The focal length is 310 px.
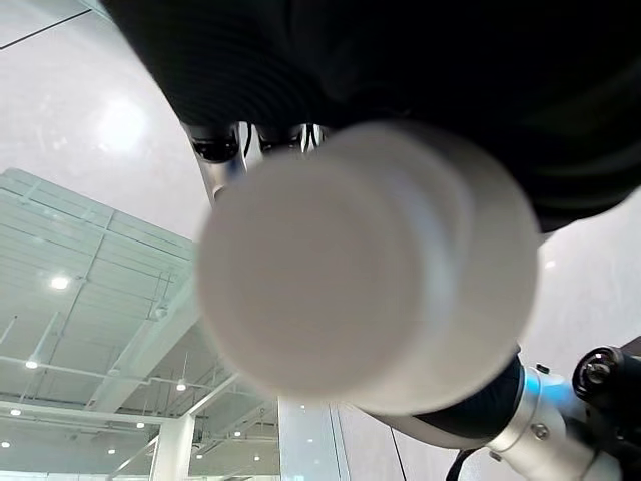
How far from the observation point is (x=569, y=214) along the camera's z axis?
6.0cm

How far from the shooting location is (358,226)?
58mm

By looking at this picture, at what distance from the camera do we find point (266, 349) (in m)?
0.063

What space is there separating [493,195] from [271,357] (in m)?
0.052

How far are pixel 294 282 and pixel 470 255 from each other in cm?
3.2

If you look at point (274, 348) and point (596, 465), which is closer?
point (274, 348)

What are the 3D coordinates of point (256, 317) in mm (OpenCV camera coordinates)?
(-14, 11, 62)

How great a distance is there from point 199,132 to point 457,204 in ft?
0.183

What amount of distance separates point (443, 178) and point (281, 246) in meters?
0.032

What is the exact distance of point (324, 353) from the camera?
6.1cm

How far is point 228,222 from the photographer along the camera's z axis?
0.214ft

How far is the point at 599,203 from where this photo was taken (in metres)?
0.055

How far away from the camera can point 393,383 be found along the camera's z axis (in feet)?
0.210

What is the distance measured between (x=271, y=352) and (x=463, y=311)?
3.8 cm

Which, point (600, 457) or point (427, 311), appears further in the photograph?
point (600, 457)

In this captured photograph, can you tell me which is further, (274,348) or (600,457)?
(600,457)

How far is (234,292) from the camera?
0.062 meters

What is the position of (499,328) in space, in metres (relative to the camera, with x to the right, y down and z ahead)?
(0.033, 0.013, 0.061)

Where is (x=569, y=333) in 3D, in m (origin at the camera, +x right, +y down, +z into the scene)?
(0.538, 0.164, 0.703)

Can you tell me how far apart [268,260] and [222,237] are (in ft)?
0.038

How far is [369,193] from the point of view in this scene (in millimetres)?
59
